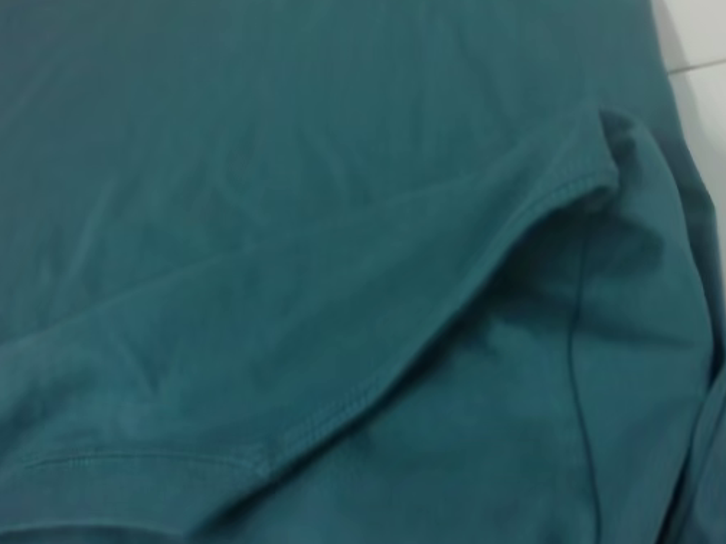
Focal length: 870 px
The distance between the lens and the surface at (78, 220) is 0.379 m.
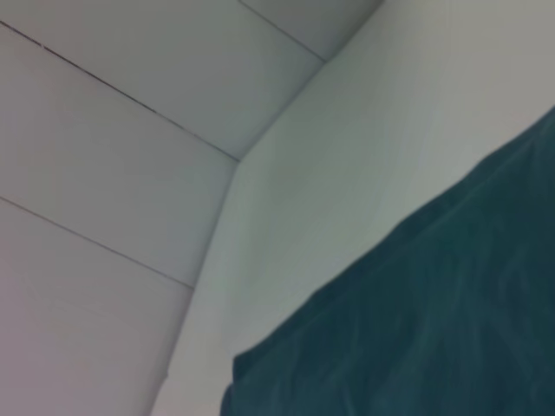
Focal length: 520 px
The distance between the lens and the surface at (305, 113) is 1.040 m.
